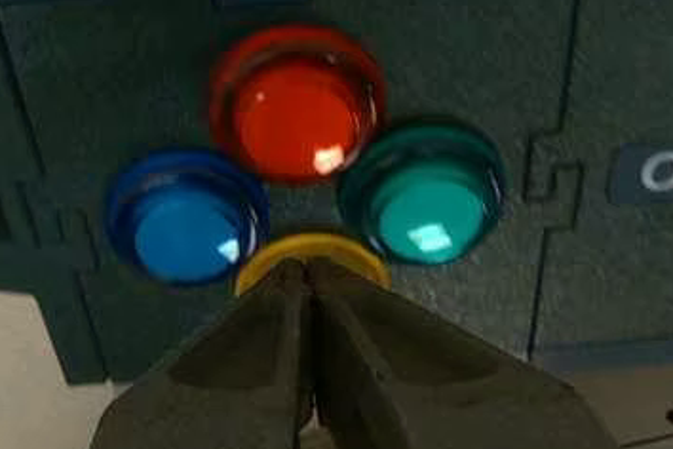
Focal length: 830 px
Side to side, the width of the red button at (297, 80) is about 0.031 m.
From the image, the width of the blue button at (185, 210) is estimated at 0.031 m.
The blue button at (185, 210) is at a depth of 0.157 m.
